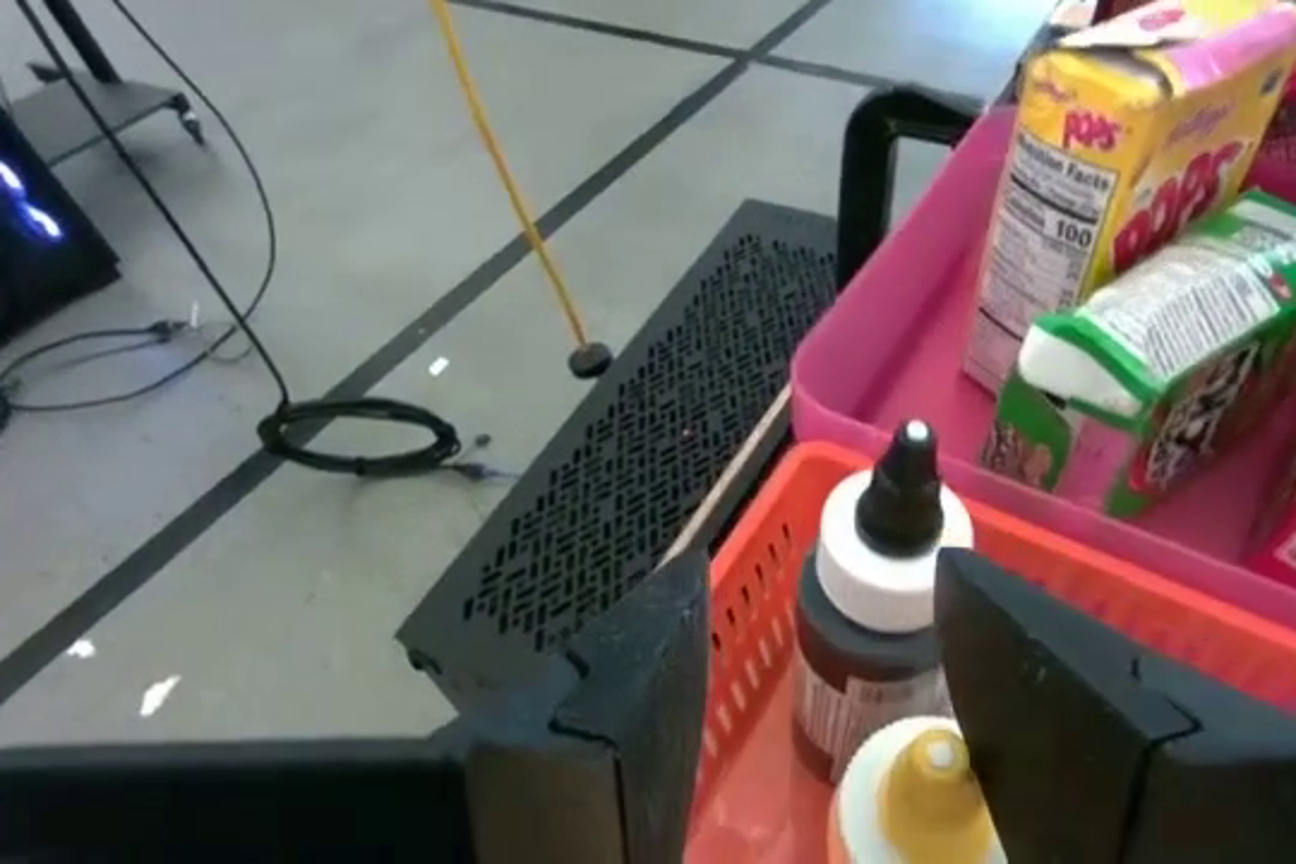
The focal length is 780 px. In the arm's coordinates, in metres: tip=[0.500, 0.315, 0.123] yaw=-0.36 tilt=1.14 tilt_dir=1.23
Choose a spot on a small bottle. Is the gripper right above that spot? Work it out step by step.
Small bottle: pixel (870, 663)
Spot straight below the gripper: (810, 840)
Gap right in the picture: about 0.010 m
Gap up in the picture: about 0.004 m
Picture right, in the arm's axes = (cos(yaw), sin(yaw)) = (cos(-0.36), sin(-0.36)) = (0.936, -0.352)
Picture up, in the arm's axes = (-sin(yaw), cos(yaw)) = (0.352, 0.936)
Move = gap right * picture right + gap up * picture up = 0.010 * (0.936, -0.352) + 0.004 * (0.352, 0.936) = (0.011, 0.000) m
Goal = tip + move = (0.500, 0.315) + (0.011, 0.000) = (0.511, 0.315) m
Length of the move = sqrt(0.011^2 + 0.000^2) = 0.011 m
Lined up (within 0.02 m)? 0.011 < 0.02, so yes
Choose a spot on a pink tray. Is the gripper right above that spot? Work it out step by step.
Pink tray: pixel (874, 361)
Spot straight below the gripper: (810, 840)
Gap right in the picture: about 0.028 m
Gap up in the picture: about 0.136 m
Picture right, in the arm's axes = (cos(yaw), sin(yaw)) = (cos(-0.36), sin(-0.36)) = (0.936, -0.352)
Picture up, in the arm's axes = (-sin(yaw), cos(yaw)) = (0.352, 0.936)
Move = gap right * picture right + gap up * picture up = 0.028 * (0.936, -0.352) + 0.136 * (0.352, 0.936) = (0.074, 0.117) m
Goal = tip + move = (0.500, 0.315) + (0.074, 0.117) = (0.574, 0.432) m
Length of the move = sqrt(0.074^2 + 0.117^2) = 0.138 m
Lined up (within 0.02 m)? 0.138 >= 0.02, so no
